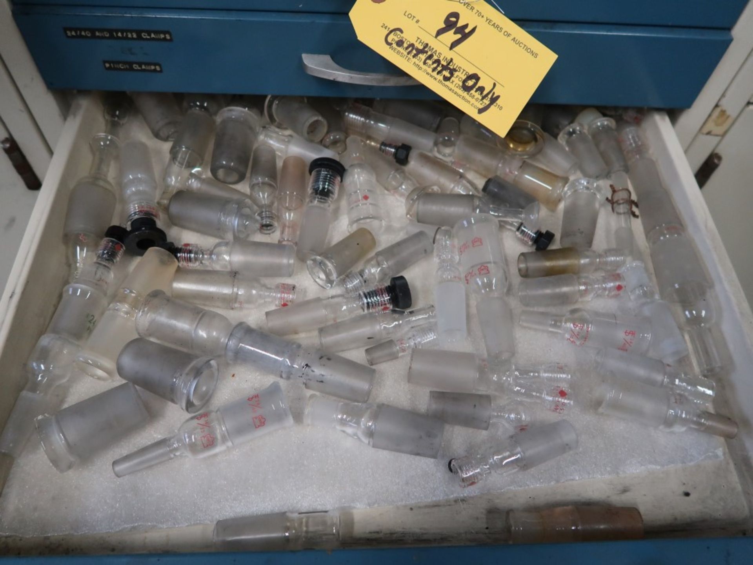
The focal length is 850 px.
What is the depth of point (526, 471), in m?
0.486
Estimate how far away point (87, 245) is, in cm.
55.2
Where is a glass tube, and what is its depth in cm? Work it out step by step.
Pixel: (215, 431)
Endpoints: (112, 470), (287, 402)
Span in the image = sqrt((287 - 112)^2 + (470 - 402)^2) = 188 px
True span: about 10.8 cm
Distance = focal length * true span / span in the image = 850 * 10.8 / 188 = 48.8 cm
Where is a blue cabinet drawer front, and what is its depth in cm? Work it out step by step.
Pixel: (331, 34)
Endpoints: (26, 39), (711, 66)
Span in the image = sqrt((711 - 26)^2 + (66 - 39)^2) = 686 px
True span: about 45.0 cm
Distance = focal length * true span / span in the image = 850 * 45.0 / 686 = 55.8 cm
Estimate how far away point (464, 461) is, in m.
0.485
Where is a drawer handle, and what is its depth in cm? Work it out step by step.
Pixel: (351, 77)
Endpoints: (303, 63), (419, 83)
Span in the image = sqrt((419 - 303)^2 + (83 - 63)^2) = 118 px
True span: about 7.6 cm
Distance = focal length * true span / span in the image = 850 * 7.6 / 118 = 54.7 cm
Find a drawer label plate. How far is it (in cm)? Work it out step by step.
Pixel: (118, 34)
Endpoints: (63, 31), (171, 36)
Span in the image = sqrt((171 - 63)^2 + (36 - 31)^2) = 108 px
True span: about 7.0 cm
Distance = focal length * true span / span in the image = 850 * 7.0 / 108 = 55.1 cm
